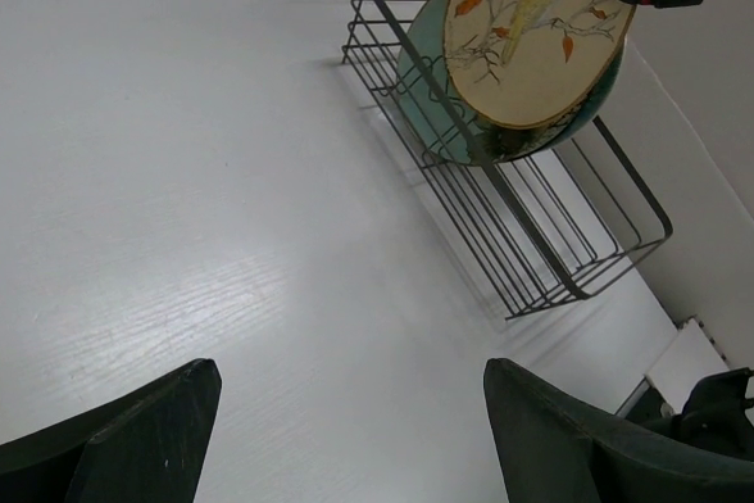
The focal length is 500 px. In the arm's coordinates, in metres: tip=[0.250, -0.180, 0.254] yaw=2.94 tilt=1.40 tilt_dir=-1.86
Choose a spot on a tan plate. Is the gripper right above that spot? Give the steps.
Tan plate: at (526, 58)
Spot straight below the gripper: (195, 486)
Offset right in the picture ≈ 0.217 m
Offset up in the picture ≈ 0.384 m
Picture right, in the arm's axes = (cos(yaw), sin(yaw)) = (cos(2.94), sin(2.94)) = (-0.980, 0.200)
Picture up, in the arm's axes = (-sin(yaw), cos(yaw)) = (-0.200, -0.980)
Move = offset right × picture right + offset up × picture up = 0.217 × (-0.980, 0.200) + 0.384 × (-0.200, -0.980) = (-0.289, -0.333) m
Goal = tip + move = (0.250, -0.180) + (-0.289, -0.333) = (-0.039, -0.513) m
Distance to move = √((-0.289)² + (-0.333)²) = 0.441 m
Lined up (within 0.02 m)? 0.441 ≥ 0.02, so no
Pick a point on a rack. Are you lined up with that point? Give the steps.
Rack: at (546, 248)
Spot straight below the gripper: (195, 486)
Offset right in the picture ≈ 0.262 m
Offset up in the picture ≈ 0.214 m
Picture right, in the arm's axes = (cos(yaw), sin(yaw)) = (cos(2.94), sin(2.94)) = (-0.980, 0.200)
Picture up, in the arm's axes = (-sin(yaw), cos(yaw)) = (-0.200, -0.980)
Move = offset right × picture right + offset up × picture up = 0.262 × (-0.980, 0.200) + 0.214 × (-0.200, -0.980) = (-0.300, -0.157) m
Goal = tip + move = (0.250, -0.180) + (-0.300, -0.157) = (-0.050, -0.337) m
Distance to move = √((-0.300)² + (-0.157)²) = 0.339 m
Lined up (within 0.02 m)? 0.339 ≥ 0.02, so no
